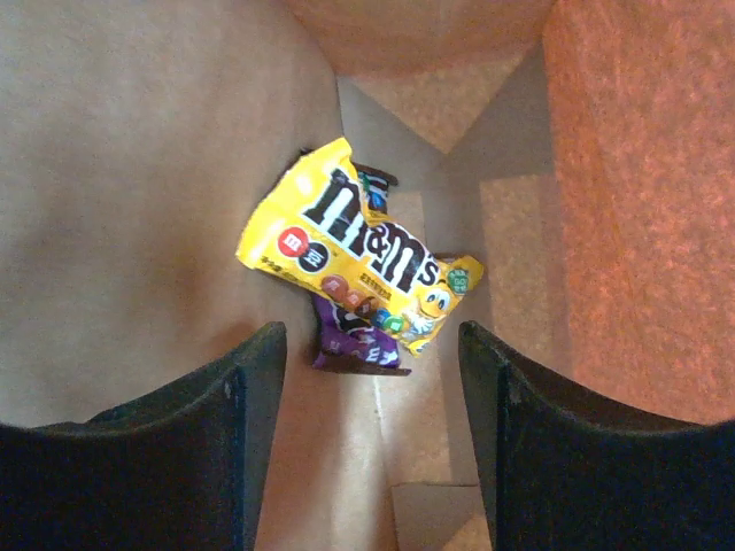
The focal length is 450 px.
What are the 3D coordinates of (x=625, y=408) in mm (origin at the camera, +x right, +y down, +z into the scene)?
(44, 22, 78)

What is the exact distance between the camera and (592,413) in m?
0.073

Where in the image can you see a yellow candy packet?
(345, 247)

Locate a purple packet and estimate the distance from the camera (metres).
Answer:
[349,344], 0.226 metres

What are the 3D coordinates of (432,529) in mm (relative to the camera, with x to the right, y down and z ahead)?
(37, 159, 286)

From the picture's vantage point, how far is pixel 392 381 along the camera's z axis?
0.271 meters

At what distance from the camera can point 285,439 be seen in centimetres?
20.2

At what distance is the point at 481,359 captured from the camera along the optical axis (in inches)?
4.62

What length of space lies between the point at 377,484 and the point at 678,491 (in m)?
0.239

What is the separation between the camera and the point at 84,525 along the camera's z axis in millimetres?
52

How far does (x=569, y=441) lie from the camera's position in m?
0.065

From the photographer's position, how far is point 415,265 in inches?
8.87

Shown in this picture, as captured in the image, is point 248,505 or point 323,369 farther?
point 323,369

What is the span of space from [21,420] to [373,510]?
20.0 cm

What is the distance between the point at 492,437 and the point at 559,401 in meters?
0.031

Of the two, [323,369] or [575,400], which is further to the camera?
[323,369]

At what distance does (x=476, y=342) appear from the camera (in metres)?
0.124

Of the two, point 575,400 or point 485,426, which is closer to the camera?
point 575,400
